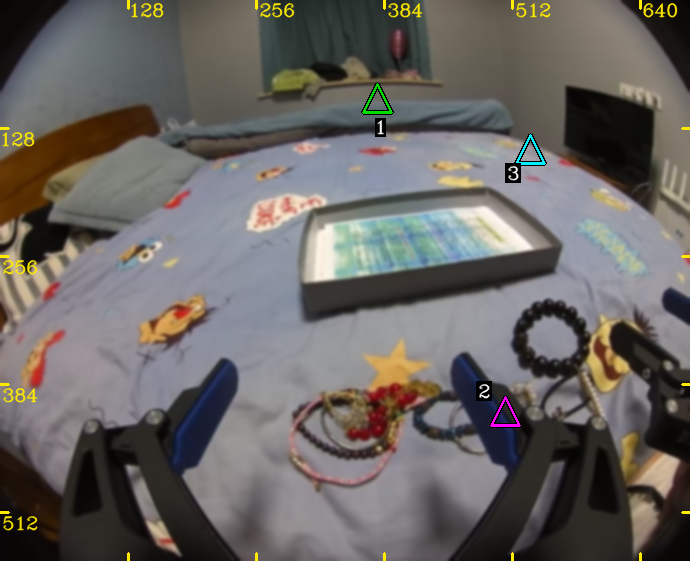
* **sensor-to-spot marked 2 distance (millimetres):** 64
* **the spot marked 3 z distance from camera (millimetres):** 759
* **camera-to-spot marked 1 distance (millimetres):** 1905
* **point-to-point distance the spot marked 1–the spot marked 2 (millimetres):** 2503
